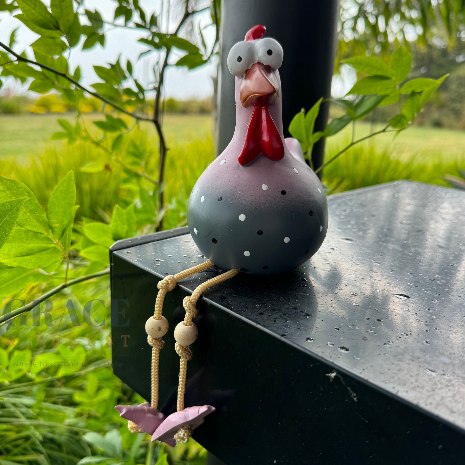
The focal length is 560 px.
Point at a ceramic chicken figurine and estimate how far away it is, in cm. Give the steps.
Location: (258, 178)
Edges: (258, 25), (260, 273)
Size in the image = √((260 − 258)² + (273 − 25)²) = 248 px
Physical size ≈ 16.3 cm
Distance = focal length × physical size ÷ size in the image = 560 × 16.3 ÷ 248 = 36.8 cm
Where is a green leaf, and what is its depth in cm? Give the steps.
Location: (62, 205)
Edges: (55, 237), (71, 170)
Size in the image = √((71 − 55)² + (237 − 170)²) = 69 px
Physical size ≈ 4.8 cm
Distance = focal length × physical size ÷ size in the image = 560 × 4.8 ÷ 69 = 39.0 cm
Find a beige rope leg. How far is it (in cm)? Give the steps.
Location: (187, 339)
Edges: (174, 438), (205, 282)
Size in the image = √((205 − 174)² + (438 − 282)²) = 159 px
Physical size ≈ 10.3 cm
Distance = focal length × physical size ÷ size in the image = 560 × 10.3 ÷ 159 = 36.3 cm
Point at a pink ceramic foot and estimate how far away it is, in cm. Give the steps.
Location: (181, 421)
Edges: (152, 439), (210, 405)
Size in the image = √((210 − 152)² + (439 − 405)²) = 67 px
Physical size ≈ 4.4 cm
Distance = focal length × physical size ÷ size in the image = 560 × 4.4 ÷ 67 = 36.8 cm
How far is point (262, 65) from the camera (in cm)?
36.3
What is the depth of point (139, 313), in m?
0.418
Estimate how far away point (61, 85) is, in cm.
52.7
